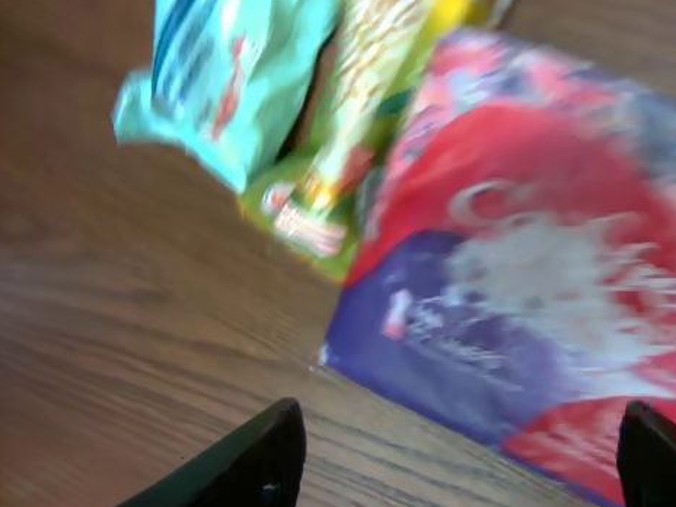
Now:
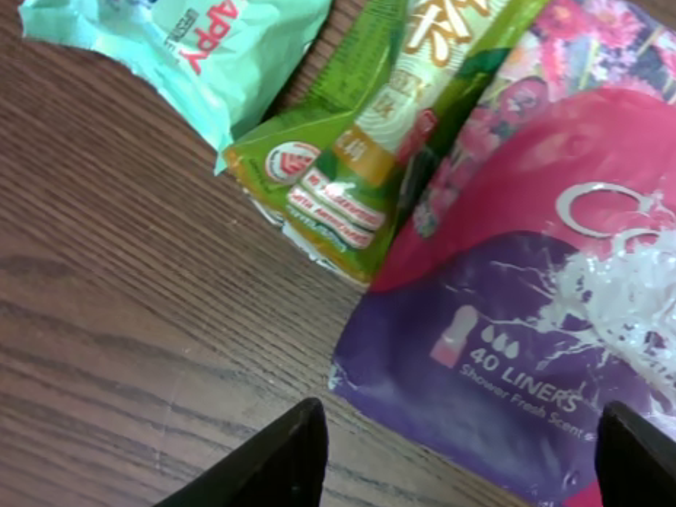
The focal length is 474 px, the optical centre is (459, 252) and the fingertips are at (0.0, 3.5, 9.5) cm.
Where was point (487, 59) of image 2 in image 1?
[399, 99]
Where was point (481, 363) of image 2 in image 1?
[420, 333]
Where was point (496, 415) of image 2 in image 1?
[438, 374]
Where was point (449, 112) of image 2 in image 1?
[379, 144]
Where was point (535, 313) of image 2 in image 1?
[447, 291]
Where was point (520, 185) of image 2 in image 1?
[426, 193]
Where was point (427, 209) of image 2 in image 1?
[372, 219]
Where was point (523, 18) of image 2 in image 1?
[419, 64]
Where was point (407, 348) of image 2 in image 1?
[368, 327]
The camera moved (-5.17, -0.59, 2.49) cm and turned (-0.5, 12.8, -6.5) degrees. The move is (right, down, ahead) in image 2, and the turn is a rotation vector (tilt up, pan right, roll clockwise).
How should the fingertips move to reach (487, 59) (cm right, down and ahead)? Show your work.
Match in image 1: (399, 99)
Lens distortion: small
Without the rotation = (399, 99) rotated by (0.5, -12.8, 6.5) degrees = (306, 74)
Shift in x = 306 - 487 = -181 px
Pixels from centre = 306 - 459 = -153 px
Depth = (focal length * move right - pixels from centre * move ahead) / shift = (474 * (-5.17) - (-153) * 2.49) / (-181) = (-2450.58 - (-380.97)) / (-181) = -2069.61 / (-181) = 11.4 cm
Right of the camera = (x - centre x) * depth / focal length = (487 - 459) * 11.4 / 474 = 0.7 cm
Down from the camera = (y - centre y) * depth / focal length = (59 - 252) * 11.4 / 474 = -4.6 cm
From the fingertips = (right, down, depth) - fingertips = (0.7, -4.6, 11.4) - (0.0, 3.5, 9.5) = (0.7, -8.1, 1.9) cm
Is that point where the fingertips would close? no
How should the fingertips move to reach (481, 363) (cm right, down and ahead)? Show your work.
Match in image 1: (420, 333)
Lens distortion: small
Without the rotation = (420, 333) rotated by (0.5, -12.8, 6.5) degrees = (301, 321)
Shift in x = 301 - 481 = -180 px
Pixels from centre = 301 - 459 = -158 px
Depth = (focal length * move right - pixels from centre * move ahead) / shift = (474 * (-5.17) - (-158) * 2.49) / (-180) = (-2450.58 - (-393.42)) / (-180) = -2057.16 / (-180) = 11.4 cm
Right of the camera = (x - centre x) * depth / focal length = (481 - 459) * 11.4 / 474 = 0.5 cm
Down from the camera = (y - centre y) * depth / focal length = (363 - 252) * 11.4 / 474 = 2.7 cm
From the fingertips = (right, down, depth) - fingertips = (0.5, 2.7, 11.4) - (0.0, 3.5, 9.5) = (0.5, -0.8, 1.9) cm
Is that point where the fingertips would close? no
